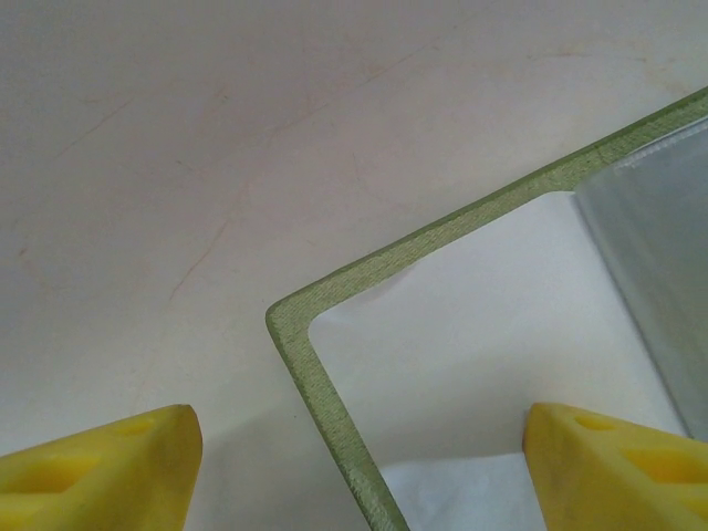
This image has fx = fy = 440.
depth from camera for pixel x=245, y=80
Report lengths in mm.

Close to 109 millimeters.

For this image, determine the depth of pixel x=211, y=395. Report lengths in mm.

I'd say 118 millimeters.

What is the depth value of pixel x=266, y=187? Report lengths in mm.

Roughly 111 millimeters from the viewpoint.

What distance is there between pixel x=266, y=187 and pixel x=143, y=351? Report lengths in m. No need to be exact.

About 0.06 meters apart.

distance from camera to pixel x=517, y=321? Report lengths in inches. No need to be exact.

About 4 inches.

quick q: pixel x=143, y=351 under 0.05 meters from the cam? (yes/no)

No.

